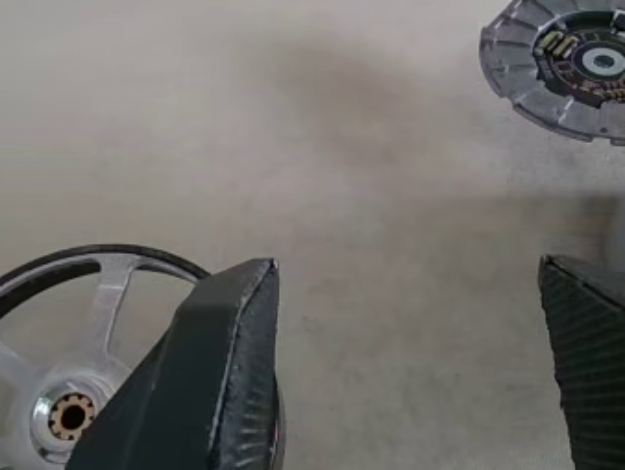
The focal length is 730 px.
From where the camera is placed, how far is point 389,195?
242mm

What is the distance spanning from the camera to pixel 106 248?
6.71 inches

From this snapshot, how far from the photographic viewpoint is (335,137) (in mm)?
260

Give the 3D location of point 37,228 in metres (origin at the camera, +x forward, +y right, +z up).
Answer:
(0.219, -0.082, 0.002)

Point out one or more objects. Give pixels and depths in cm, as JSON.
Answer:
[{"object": "lid", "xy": [611, 58], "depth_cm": 26.2}, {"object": "spoked rotor", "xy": [17, 420], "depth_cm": 14.7}]

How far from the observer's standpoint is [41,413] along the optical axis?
148 millimetres

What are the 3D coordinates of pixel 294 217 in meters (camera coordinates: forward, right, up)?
(0.231, -0.006, 0.006)

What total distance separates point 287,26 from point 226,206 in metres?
0.11

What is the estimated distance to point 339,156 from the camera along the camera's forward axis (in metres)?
0.25

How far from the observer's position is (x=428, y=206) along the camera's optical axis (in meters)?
0.24

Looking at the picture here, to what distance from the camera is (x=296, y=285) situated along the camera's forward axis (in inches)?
8.37

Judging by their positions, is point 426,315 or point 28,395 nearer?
point 28,395

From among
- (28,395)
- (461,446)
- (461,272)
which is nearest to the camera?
(28,395)

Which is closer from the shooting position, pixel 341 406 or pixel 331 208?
pixel 341 406

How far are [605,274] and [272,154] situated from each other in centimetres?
16.7

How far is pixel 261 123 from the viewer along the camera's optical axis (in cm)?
26.2

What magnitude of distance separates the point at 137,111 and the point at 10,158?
46 mm

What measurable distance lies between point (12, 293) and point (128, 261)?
0.089ft
